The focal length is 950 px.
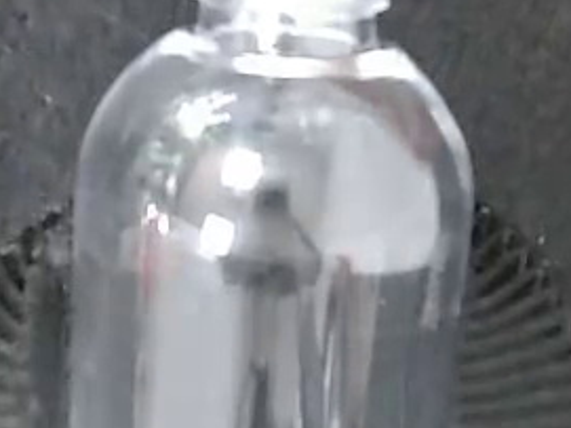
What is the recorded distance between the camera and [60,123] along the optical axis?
0.434ft

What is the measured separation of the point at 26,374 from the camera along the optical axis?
99 mm

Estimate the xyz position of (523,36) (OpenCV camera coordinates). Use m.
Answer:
(0.034, -0.025, 0.138)

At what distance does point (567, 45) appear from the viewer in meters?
0.14

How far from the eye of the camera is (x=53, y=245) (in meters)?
0.11

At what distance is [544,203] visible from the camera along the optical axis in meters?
0.14

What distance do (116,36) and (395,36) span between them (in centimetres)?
3.9

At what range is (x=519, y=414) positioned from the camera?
0.10 m

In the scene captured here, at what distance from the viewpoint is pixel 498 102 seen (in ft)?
0.46

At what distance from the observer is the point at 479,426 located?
0.315 feet

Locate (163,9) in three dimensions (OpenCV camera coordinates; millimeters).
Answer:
(-17, -28, 130)

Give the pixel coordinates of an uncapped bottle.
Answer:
(264, 304)
